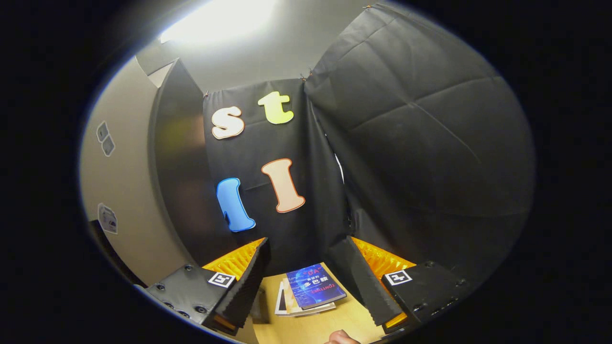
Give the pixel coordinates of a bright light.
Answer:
[220, 19]

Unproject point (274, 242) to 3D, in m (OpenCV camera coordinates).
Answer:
(-0.182, 0.429, 0.777)

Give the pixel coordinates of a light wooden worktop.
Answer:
(310, 325)

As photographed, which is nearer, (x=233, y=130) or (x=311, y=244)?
(x=233, y=130)

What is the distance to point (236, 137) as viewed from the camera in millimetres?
766

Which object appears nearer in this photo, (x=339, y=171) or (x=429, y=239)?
(x=429, y=239)

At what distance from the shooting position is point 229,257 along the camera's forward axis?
96 millimetres

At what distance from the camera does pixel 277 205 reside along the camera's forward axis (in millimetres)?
795

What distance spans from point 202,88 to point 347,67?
93.2 cm

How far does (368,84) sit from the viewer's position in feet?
1.382

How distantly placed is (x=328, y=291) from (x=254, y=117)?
1.025 m

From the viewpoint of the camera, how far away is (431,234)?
354 mm

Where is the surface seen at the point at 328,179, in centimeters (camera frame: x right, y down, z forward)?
(11.9, 2.9, 84.9)

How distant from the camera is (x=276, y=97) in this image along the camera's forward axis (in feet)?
2.832

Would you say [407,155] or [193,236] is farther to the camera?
[407,155]

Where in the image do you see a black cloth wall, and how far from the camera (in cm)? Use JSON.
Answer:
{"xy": [420, 144], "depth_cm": 33.2}

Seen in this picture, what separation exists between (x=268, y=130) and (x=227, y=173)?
35.7 centimetres

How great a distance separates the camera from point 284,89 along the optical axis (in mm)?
885

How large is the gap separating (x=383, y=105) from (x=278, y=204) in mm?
707

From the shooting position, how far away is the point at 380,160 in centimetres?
50.8
